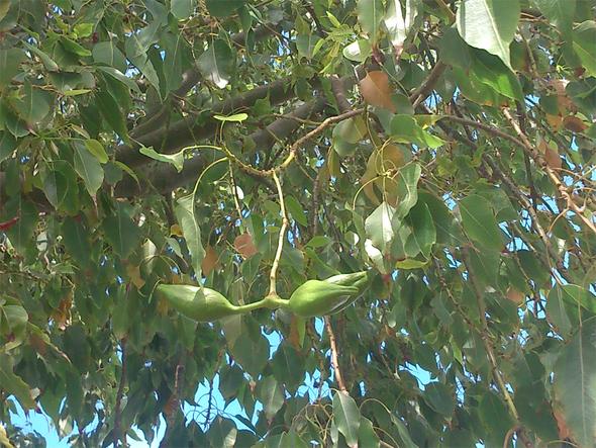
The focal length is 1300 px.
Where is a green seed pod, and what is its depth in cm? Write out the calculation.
Location: (196, 301)
Edge pixels: (156, 290), (240, 311)
Size in pixels = sqrt((240 - 156)**2 + (311 - 290)**2) = 87 px
Actual size ~ 5.3 cm
Distance from the camera = focal length * actual size / size in pixels = 1300 * 5.3 / 87 = 79.2 cm
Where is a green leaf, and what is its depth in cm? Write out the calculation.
Location: (190, 231)
Edge pixels: (183, 196), (200, 278)
Size in pixels = sqrt((200 - 183)**2 + (278 - 196)**2) = 84 px
Actual size ~ 5.4 cm
Distance from the camera = focal length * actual size / size in pixels = 1300 * 5.4 / 84 = 83.6 cm
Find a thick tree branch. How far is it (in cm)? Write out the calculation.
Location: (201, 128)
Edge pixels: (116, 159), (290, 82)
Size in pixels = sqrt((290 - 116)**2 + (159 - 82)**2) = 190 px
Actual size ~ 21.1 cm
Distance from the camera = focal length * actual size / size in pixels = 1300 * 21.1 / 190 = 144.4 cm
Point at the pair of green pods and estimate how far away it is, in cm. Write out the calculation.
Location: (297, 301)
Edge pixels: (160, 297), (366, 287)
Size in pixels = sqrt((366 - 160)**2 + (297 - 287)**2) = 206 px
Actual size ~ 12.4 cm
Distance from the camera = focal length * actual size / size in pixels = 1300 * 12.4 / 206 = 78.3 cm
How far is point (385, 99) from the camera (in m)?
0.965
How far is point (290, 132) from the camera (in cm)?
147.4
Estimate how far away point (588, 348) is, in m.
0.834
